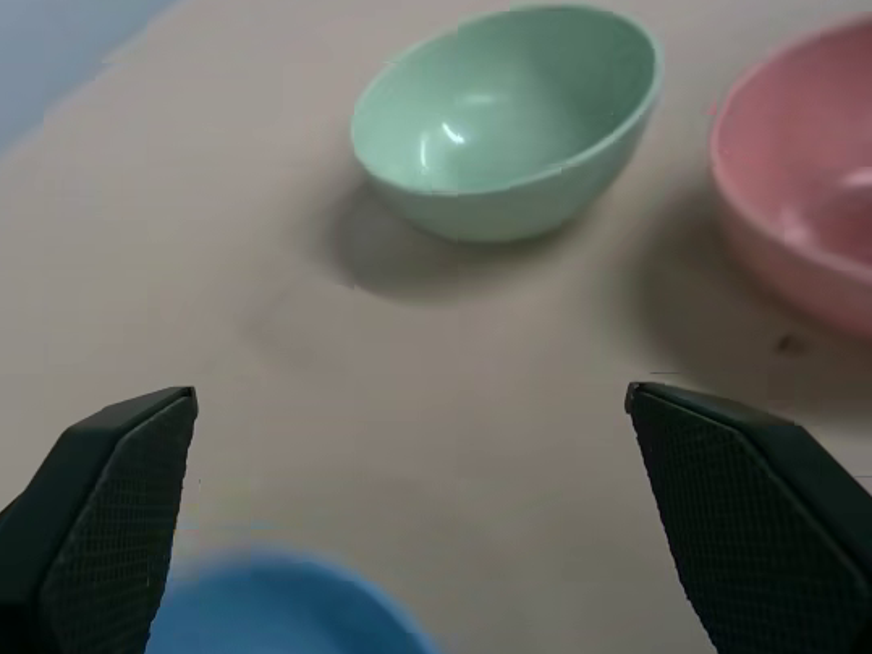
quick one: does the pink bowl at [808, 185] move right or left to get to the green bowl at [510, 123]?
Options: right | left
Answer:
left
From what you can see, is the green bowl at [510, 123] too wide to fit between fingers opened to 68 mm?
Options: No | Yes
Answer:
Yes
